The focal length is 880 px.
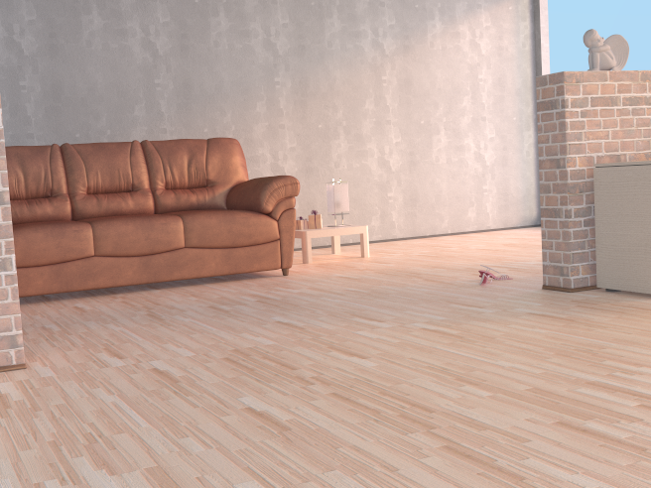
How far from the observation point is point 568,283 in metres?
4.33

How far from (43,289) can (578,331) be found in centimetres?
310

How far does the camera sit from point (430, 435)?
212 centimetres

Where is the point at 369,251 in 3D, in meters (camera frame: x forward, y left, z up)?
(7.18, -0.36, -0.06)

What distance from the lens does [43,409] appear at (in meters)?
2.57

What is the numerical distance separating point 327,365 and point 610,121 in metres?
2.21

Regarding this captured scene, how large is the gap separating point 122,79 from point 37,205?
1.73 m

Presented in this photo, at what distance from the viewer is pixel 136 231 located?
5260 millimetres

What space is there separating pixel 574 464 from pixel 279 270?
4347 millimetres

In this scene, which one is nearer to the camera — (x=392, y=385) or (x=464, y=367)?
(x=392, y=385)

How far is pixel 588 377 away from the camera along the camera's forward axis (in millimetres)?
2618

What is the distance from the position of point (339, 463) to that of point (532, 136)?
23.8ft

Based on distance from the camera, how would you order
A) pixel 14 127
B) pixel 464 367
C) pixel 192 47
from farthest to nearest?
pixel 192 47 → pixel 14 127 → pixel 464 367

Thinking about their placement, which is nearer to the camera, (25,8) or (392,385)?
(392,385)

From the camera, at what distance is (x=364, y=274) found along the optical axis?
5.59 m

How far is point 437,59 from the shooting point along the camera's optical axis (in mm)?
8231

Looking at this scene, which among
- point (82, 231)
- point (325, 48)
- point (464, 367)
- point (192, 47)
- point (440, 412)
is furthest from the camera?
point (325, 48)

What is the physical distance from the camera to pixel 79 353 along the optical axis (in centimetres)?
342

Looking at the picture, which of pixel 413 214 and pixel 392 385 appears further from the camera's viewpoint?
pixel 413 214

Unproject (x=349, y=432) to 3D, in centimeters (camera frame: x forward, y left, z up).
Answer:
(218, -6, -47)

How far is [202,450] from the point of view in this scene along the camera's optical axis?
2.09m

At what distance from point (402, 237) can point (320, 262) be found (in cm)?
180

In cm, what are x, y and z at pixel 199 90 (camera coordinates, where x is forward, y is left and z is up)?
(722, 103, 126)
